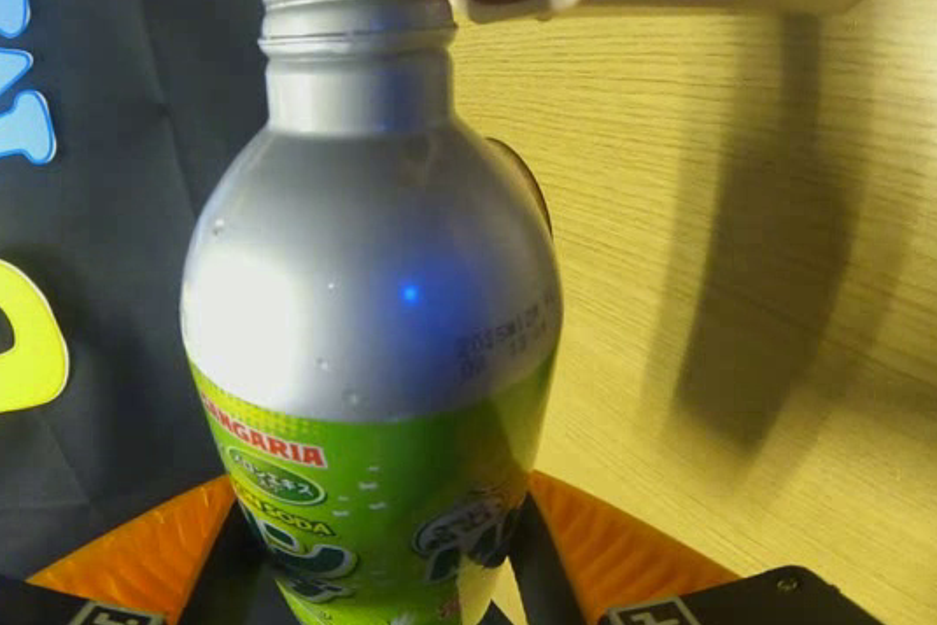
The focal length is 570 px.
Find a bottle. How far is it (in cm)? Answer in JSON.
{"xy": [373, 301], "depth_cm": 7.4}
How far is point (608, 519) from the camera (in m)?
0.111
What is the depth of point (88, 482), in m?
0.779
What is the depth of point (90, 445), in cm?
76.8
